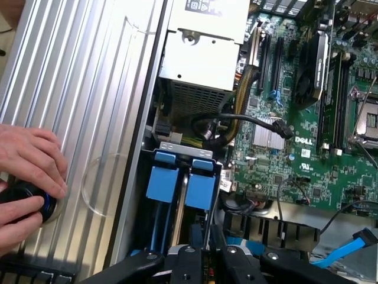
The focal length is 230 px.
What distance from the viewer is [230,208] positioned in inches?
12.35

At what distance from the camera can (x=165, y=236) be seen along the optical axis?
202 mm

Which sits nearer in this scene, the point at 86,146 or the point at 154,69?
the point at 154,69

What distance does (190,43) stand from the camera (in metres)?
0.20

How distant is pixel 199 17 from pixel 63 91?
0.870 feet

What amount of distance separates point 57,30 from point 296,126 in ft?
1.35

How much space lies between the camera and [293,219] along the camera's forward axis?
34.3 cm

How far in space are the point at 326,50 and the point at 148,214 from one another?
0.29m

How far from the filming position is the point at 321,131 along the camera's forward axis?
34.2 cm

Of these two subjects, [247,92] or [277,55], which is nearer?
[247,92]

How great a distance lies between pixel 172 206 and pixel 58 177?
0.20 meters

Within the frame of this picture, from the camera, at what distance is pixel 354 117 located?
0.35 metres

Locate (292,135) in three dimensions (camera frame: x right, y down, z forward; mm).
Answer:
(122, -11, 272)

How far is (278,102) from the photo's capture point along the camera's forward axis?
1.100 feet

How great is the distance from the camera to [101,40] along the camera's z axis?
0.38m

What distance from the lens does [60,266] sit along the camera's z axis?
32.6 centimetres

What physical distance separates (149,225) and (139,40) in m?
0.30

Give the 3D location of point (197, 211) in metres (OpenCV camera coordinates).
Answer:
(0.007, 0.056, 0.194)

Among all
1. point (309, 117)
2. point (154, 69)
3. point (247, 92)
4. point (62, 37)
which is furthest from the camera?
point (62, 37)

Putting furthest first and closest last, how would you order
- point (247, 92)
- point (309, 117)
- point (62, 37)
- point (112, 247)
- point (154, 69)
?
point (62, 37) > point (309, 117) > point (247, 92) > point (154, 69) > point (112, 247)

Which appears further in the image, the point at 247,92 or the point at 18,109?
the point at 18,109

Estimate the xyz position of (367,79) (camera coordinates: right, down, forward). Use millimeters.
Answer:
(282, -102, 362)

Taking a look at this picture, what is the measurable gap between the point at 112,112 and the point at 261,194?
25.8 cm
